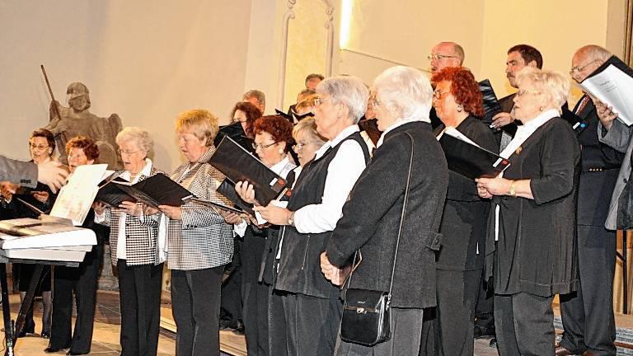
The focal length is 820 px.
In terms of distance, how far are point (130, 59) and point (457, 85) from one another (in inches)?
242

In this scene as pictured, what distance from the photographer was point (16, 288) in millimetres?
6785

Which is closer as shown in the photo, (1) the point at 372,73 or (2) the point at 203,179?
(2) the point at 203,179

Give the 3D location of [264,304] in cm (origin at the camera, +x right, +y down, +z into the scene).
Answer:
(-30, 73, 472)

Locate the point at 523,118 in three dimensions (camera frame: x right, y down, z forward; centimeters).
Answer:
(98, -28, 389)

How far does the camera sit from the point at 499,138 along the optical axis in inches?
192

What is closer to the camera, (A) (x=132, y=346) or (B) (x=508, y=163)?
(B) (x=508, y=163)

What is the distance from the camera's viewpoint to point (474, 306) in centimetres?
409

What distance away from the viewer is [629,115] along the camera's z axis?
13.1ft

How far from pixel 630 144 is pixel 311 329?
6.09 ft

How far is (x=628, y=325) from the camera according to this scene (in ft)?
16.7

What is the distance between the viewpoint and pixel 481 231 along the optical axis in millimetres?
4160

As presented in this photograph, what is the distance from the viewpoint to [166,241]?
4816mm

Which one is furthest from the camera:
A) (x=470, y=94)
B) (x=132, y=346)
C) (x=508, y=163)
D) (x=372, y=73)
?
(x=372, y=73)

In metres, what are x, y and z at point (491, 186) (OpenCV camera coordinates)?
(0.79, 0.04, 3.70)

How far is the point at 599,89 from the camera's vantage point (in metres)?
3.89

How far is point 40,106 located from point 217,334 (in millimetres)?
5516

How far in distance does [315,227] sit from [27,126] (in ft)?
21.7

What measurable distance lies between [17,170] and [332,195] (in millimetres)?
1302

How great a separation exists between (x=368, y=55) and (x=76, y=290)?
16.3 feet

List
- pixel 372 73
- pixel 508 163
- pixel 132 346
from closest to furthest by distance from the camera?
pixel 508 163 < pixel 132 346 < pixel 372 73

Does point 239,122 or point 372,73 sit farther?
point 372,73

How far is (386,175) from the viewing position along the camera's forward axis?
9.81 feet
